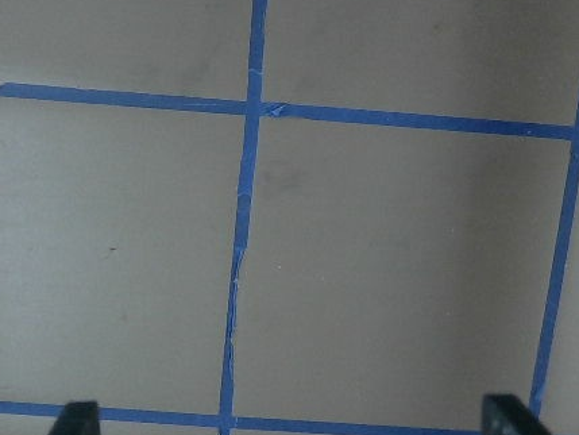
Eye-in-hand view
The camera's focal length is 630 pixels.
the point at (x=410, y=224) z-depth: 46.8 cm
the point at (x=371, y=388) z-depth: 49.1 cm
the point at (x=398, y=346) z-depth: 48.6 cm
the point at (x=308, y=73) z-depth: 43.8 cm
